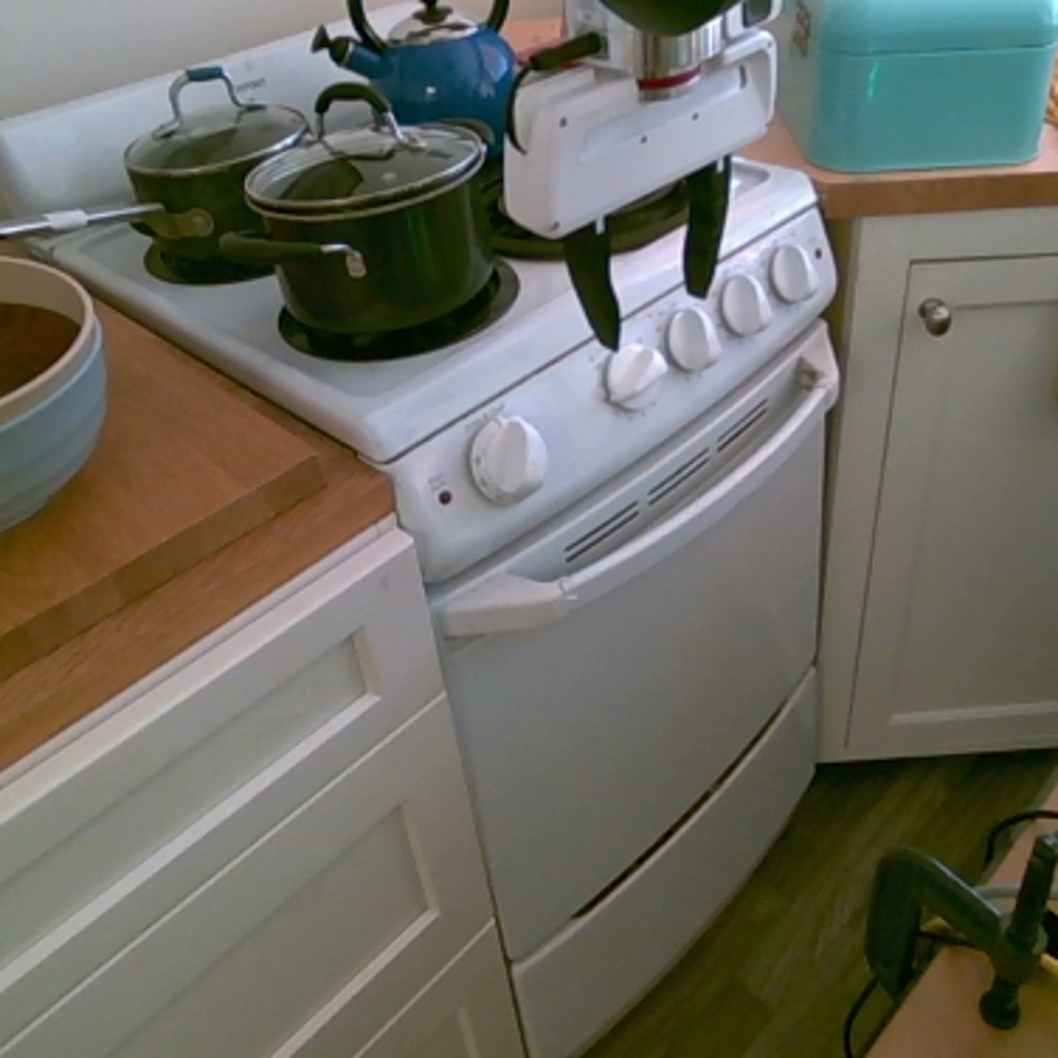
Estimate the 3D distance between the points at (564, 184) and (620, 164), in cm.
4.3
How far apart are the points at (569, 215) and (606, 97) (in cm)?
6.6
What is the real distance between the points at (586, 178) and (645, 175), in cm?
4.8
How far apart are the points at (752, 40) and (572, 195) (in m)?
0.148
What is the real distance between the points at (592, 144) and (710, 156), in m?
0.101
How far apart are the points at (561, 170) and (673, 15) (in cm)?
14.5
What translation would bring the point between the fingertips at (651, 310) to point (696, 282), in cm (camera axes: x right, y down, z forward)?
3.1, -2.0, 1.7
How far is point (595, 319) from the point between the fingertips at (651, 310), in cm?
5.1
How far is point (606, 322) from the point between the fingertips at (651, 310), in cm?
5.4
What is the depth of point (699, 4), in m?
0.456
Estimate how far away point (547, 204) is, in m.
0.598
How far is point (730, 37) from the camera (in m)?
0.615
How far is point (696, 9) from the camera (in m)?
0.459
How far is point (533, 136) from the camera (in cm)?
58.3
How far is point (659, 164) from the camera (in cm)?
64.8
